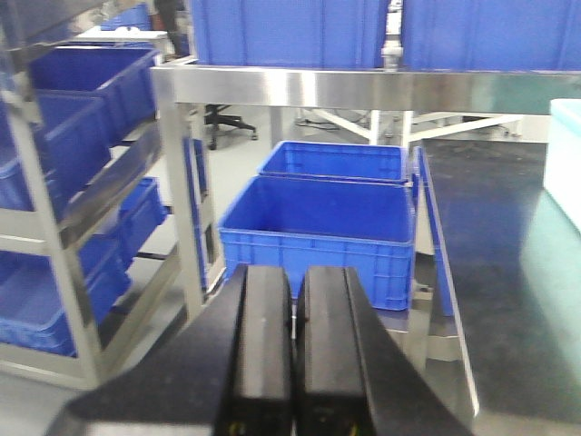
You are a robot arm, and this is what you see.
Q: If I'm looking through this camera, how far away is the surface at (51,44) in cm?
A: 83.9 centimeters
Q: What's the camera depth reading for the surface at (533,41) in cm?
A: 68.8 centimeters
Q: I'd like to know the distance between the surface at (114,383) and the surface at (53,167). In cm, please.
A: 95.9 centimeters
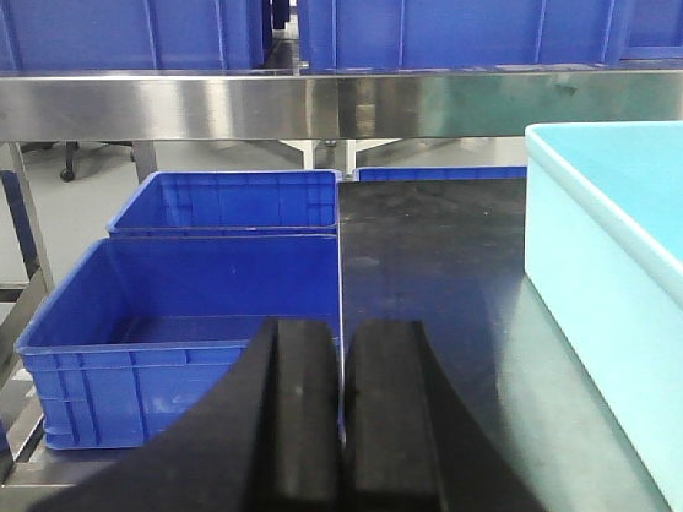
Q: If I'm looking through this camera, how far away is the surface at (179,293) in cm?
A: 100.5 centimeters
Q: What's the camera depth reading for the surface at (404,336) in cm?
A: 10.6 centimeters
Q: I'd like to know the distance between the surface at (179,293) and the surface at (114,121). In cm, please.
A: 48.2 centimeters
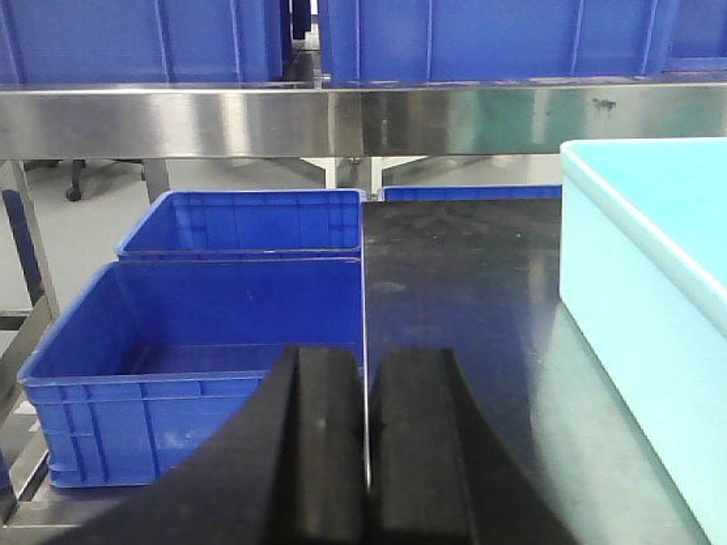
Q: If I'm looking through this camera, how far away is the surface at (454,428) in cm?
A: 9.1 centimeters
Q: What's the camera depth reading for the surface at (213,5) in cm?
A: 56.7 centimeters
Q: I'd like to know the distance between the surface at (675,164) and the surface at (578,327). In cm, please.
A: 11.8 centimeters
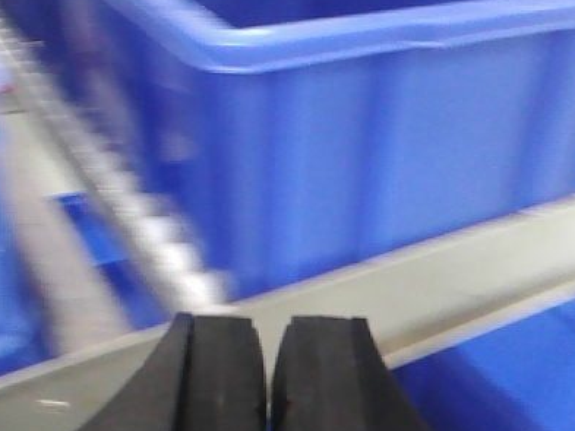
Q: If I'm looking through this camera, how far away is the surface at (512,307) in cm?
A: 54.5 centimeters
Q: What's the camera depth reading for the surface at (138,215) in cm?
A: 51.5 centimeters
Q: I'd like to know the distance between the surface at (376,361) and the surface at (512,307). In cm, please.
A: 46.5 centimeters
